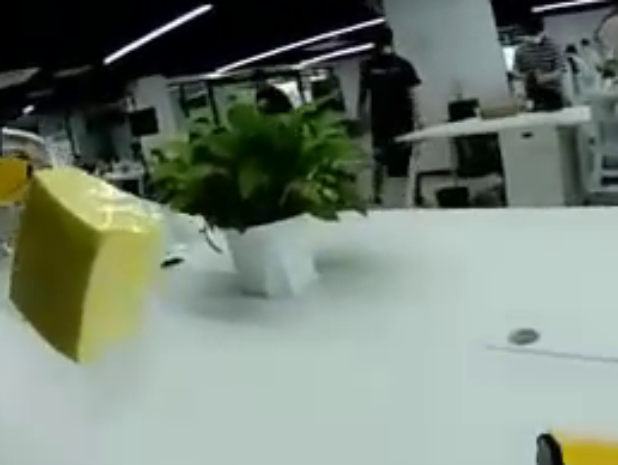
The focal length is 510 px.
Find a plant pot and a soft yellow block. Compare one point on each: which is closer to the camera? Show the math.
Plant pot: pixel (271, 255), depth ≈ 85.4 cm
Soft yellow block: pixel (89, 243), depth ≈ 23.3 cm
Comparison: 23.3 < 85.4
Closer: soft yellow block
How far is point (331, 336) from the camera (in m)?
0.697
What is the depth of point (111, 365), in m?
0.732
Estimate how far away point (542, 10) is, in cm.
515.6
